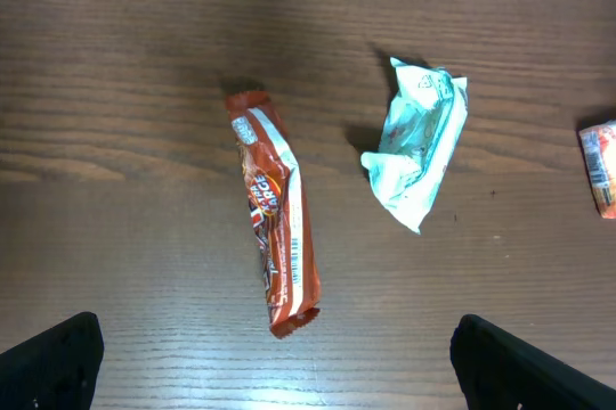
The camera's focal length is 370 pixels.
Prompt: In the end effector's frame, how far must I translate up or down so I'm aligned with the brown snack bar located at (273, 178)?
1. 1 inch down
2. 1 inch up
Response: 1.

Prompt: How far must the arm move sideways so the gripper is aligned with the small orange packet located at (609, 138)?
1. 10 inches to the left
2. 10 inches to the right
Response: 2.

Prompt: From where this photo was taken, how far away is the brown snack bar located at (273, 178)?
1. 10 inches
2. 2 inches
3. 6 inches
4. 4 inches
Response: 1.

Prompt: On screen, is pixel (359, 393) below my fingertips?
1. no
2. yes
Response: 2.

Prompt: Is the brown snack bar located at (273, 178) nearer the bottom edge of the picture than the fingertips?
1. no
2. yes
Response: 1.

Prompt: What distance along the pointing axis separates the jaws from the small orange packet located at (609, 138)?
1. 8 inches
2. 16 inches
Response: 1.

